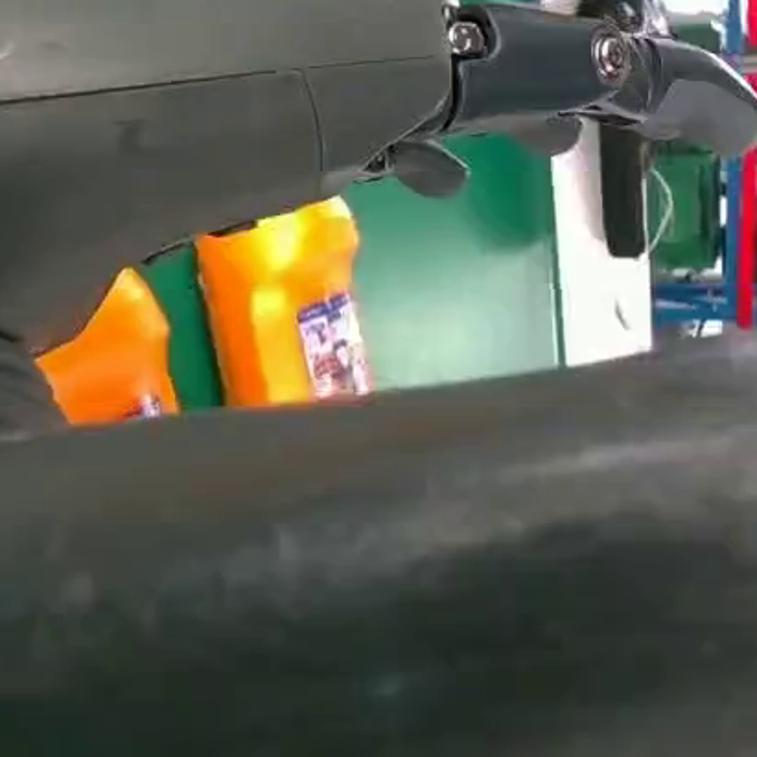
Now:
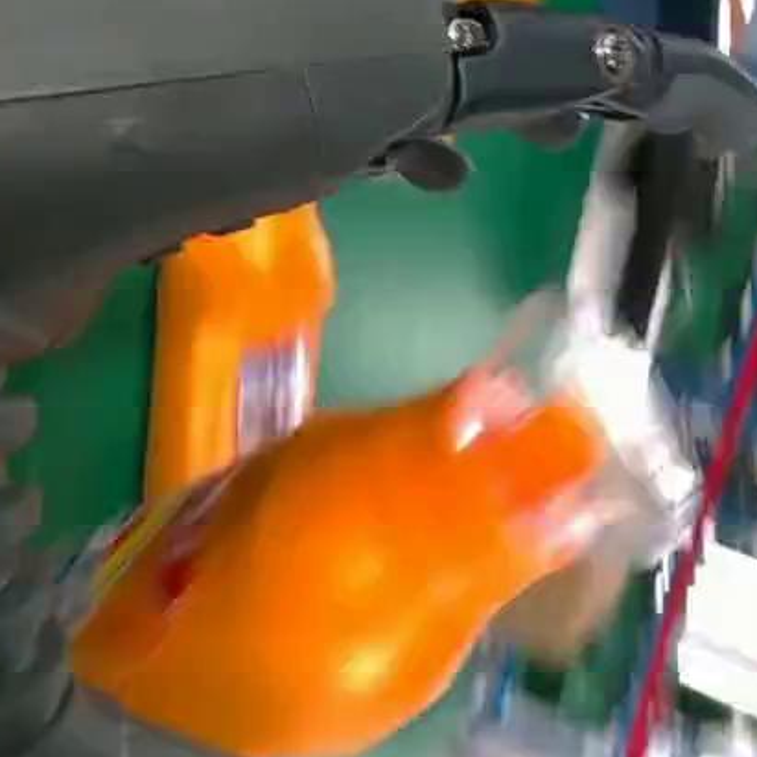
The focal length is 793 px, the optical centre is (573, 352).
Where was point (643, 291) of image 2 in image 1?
[627, 201]
